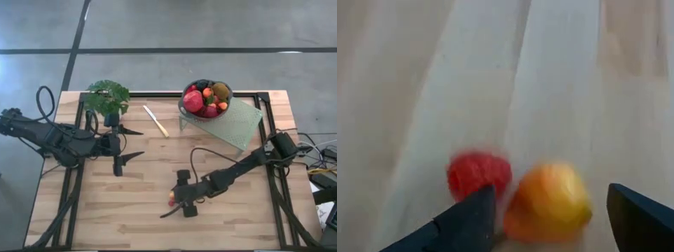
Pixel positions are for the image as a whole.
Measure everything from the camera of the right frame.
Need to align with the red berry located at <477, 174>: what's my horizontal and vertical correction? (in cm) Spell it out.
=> Three centimetres left and one centimetre up.
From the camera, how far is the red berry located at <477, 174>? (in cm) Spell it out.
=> Eleven centimetres.
